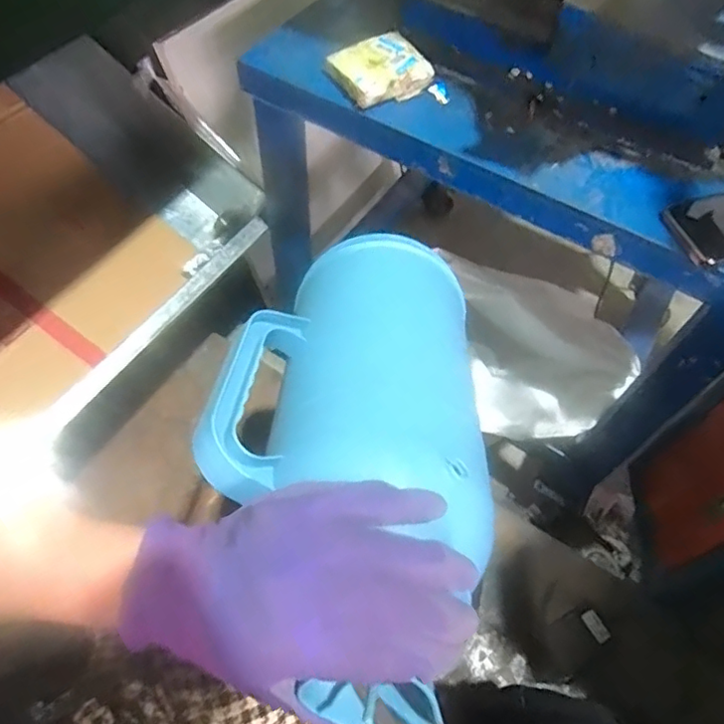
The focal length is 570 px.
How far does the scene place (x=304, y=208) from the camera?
2.806 ft

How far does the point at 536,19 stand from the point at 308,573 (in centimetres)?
62.0

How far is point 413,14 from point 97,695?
2.405 feet

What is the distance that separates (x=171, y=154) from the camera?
3.903 feet

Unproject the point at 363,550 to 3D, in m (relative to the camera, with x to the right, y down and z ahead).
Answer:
(0.001, 0.089, 0.268)

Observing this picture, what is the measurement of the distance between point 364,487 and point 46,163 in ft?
3.191

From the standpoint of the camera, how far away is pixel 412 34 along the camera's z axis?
2.213 ft

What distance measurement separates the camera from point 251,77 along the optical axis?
64.4cm

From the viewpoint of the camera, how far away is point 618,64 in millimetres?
580

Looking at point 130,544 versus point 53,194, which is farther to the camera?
point 53,194

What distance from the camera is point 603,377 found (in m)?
0.815

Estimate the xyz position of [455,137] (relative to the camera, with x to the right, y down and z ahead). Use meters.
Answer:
(0.100, -0.238, 0.602)

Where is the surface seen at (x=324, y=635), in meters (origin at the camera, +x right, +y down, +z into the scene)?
(-0.017, 0.123, 0.255)

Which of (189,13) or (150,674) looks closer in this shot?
(150,674)

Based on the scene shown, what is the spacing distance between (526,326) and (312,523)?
2.037 feet

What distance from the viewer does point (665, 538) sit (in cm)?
97.3

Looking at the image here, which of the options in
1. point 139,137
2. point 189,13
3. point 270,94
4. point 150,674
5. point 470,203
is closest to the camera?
point 150,674

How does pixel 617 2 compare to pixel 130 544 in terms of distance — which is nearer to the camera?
pixel 130 544

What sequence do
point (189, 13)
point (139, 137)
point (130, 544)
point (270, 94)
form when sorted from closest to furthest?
point (130, 544) → point (270, 94) → point (189, 13) → point (139, 137)

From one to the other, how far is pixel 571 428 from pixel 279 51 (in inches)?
24.02

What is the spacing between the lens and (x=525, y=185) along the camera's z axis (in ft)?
1.897

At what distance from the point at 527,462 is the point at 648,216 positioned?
0.638 m

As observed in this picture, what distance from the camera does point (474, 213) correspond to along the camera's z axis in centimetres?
138.5
